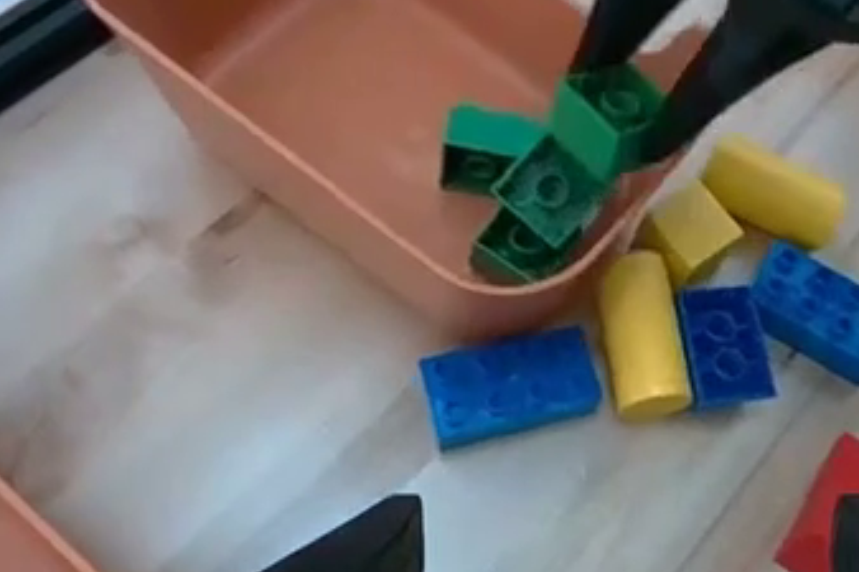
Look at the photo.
Q1. As the camera sees it, on which side, right or left, is the yellow block at (636, 296) free to be touched without a sideways swipe also catching the green block at (491, 136)?
A1. right

Q2. Seen from the camera, does reaching the green block at (491, 136) from its left put the hand between the yellow block at (636, 296) and the green block at (491, 136)?
A2. no

